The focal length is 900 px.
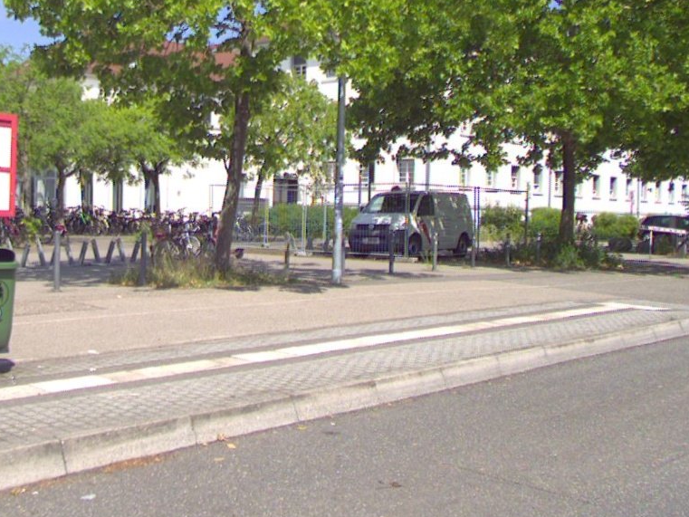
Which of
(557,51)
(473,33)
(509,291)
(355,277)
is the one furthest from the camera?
(557,51)

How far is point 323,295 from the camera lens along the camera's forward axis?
13.0 metres

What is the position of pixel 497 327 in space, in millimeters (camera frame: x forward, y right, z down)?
(10698, 1653, 731)

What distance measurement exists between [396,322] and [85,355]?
4244mm

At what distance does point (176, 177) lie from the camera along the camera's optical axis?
1791 inches

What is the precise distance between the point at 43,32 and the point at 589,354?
9952 mm

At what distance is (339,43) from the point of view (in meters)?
12.2

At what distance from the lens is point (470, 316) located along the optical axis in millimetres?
11479

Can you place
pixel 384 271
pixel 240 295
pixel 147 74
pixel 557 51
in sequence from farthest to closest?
1. pixel 557 51
2. pixel 384 271
3. pixel 147 74
4. pixel 240 295

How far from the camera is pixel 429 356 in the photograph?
8329mm

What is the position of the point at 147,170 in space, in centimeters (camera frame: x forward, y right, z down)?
(3851, -861, -370)

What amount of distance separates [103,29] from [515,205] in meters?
38.5

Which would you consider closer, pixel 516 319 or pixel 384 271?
pixel 516 319

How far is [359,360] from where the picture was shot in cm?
777

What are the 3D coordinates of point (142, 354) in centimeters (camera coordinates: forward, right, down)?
(736, -167, 77)

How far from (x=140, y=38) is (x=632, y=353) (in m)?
7.23

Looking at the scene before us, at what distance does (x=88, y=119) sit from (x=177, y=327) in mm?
21208

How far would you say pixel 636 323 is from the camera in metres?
11.8

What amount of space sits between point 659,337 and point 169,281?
6630 millimetres

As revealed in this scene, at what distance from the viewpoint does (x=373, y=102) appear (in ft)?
77.5

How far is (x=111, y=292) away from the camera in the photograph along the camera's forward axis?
1207cm

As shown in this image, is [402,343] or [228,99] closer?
[402,343]

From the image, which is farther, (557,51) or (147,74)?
(557,51)
